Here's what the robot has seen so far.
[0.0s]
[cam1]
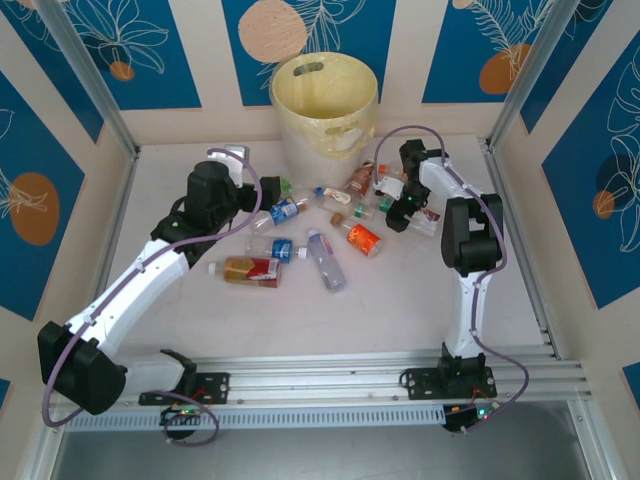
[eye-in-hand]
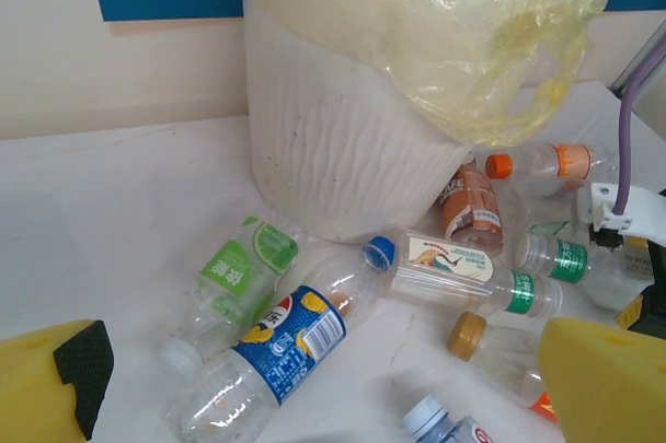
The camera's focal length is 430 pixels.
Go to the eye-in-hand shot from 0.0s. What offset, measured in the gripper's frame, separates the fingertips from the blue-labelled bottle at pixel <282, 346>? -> 2.7 cm to the left, 17.2 cm down and 16.0 cm forward, relative to the hand.
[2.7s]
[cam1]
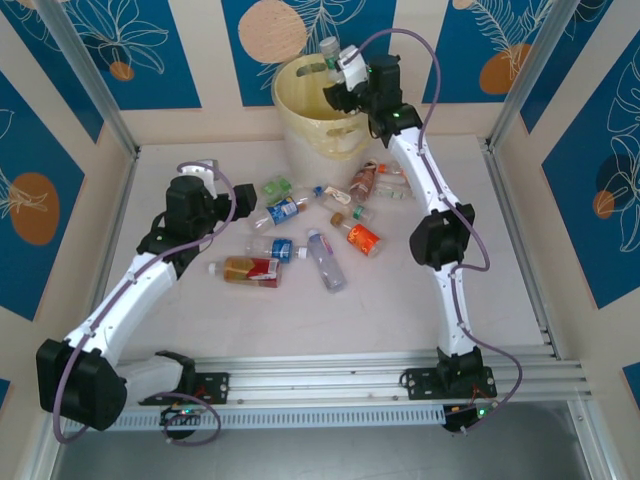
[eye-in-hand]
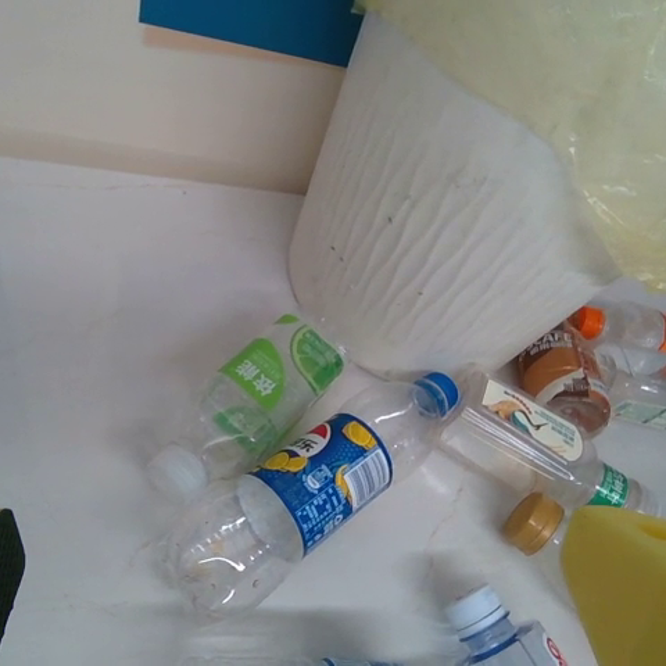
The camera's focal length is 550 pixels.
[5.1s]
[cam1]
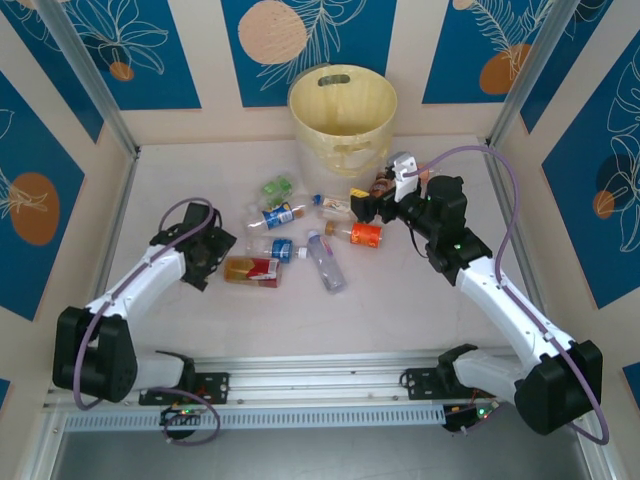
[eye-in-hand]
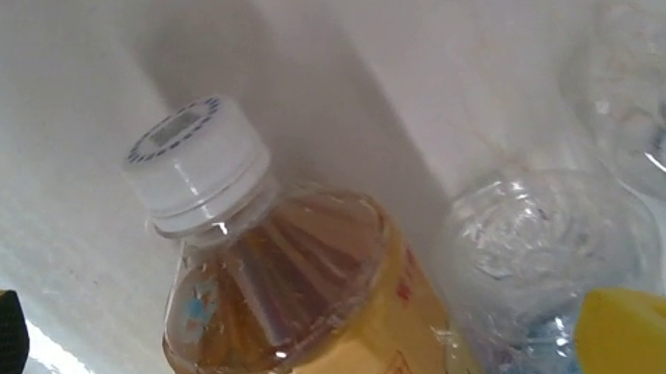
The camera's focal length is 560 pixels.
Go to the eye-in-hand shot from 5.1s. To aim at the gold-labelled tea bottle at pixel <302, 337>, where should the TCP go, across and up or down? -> The offset is 0.1 cm to the right and 2.0 cm down.
